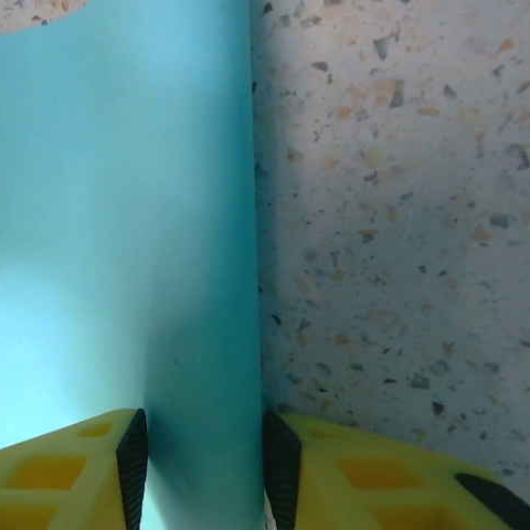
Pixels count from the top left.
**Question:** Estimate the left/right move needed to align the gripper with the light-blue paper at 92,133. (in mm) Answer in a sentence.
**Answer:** Seen from the wrist camera, the light-blue paper at 92,133 is offset from the fingertips by 26 millimeters to the left.

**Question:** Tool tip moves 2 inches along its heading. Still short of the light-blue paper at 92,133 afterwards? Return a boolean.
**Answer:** False

